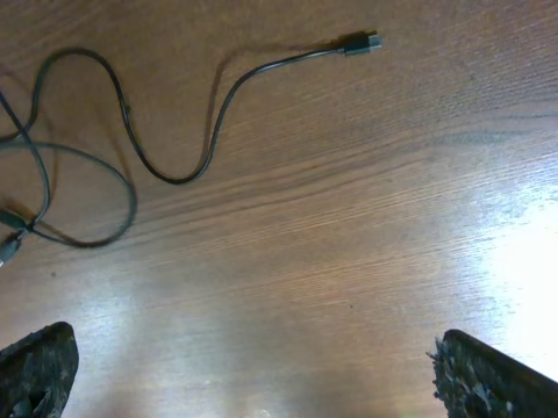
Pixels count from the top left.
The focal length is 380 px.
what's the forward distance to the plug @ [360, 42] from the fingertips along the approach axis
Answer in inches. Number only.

7.7

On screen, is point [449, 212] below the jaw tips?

no

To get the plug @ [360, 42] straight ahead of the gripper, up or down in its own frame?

up

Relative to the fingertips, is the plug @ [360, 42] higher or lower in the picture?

higher

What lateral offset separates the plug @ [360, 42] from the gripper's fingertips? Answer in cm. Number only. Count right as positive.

6.4

